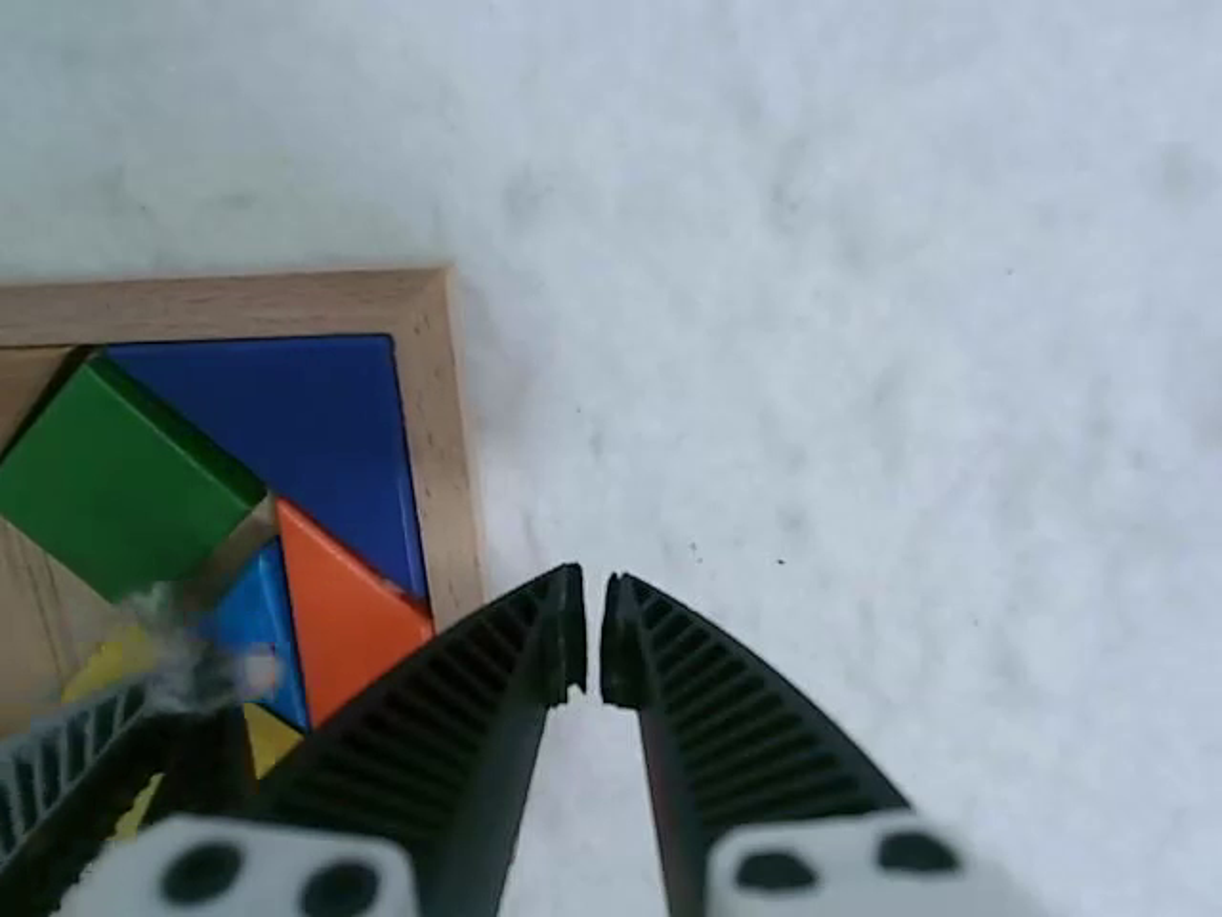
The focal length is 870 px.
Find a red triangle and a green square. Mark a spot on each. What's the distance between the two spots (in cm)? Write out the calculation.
Red triangle: pixel (358, 625), depth ≈ 15.9 cm
Green square: pixel (111, 482), depth ≈ 14.9 cm
Difference in the image plane ≈ 4.7 cm
Depth difference = 15.9 - 14.9 = 1.0 cm
Distance = sqrt(difference in the image plane^2 + depth difference^2) = sqrt(4.7^2 + 1.0^2) = 4.8 cm
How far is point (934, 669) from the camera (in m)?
0.160
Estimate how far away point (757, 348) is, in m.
0.139
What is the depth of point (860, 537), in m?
0.151
